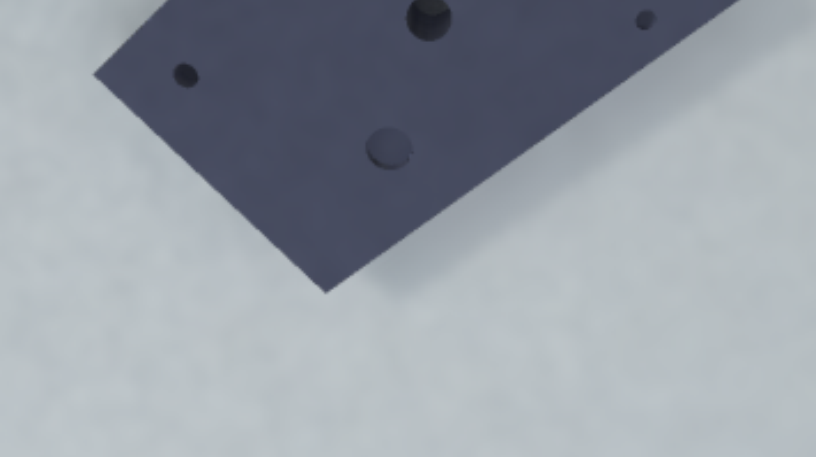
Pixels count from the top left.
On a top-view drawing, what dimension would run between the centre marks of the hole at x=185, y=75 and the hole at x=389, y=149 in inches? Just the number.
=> 2.8
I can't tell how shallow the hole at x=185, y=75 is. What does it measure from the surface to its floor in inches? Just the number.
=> 0.3
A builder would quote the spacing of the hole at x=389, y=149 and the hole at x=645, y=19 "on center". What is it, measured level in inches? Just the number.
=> 3.5
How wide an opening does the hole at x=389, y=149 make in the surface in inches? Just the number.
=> 0.6
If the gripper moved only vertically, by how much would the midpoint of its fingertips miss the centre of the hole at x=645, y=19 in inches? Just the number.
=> 2.7
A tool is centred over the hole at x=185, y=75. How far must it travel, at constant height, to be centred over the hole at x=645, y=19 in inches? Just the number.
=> 5.7
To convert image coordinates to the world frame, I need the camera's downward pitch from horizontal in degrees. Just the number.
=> 60
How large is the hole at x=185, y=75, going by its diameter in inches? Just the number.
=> 0.3
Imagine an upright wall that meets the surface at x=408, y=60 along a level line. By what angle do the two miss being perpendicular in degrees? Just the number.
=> 0
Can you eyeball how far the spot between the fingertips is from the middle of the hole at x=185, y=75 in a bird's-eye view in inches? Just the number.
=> 3.0
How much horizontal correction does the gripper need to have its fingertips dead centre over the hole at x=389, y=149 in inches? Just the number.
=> 1.3
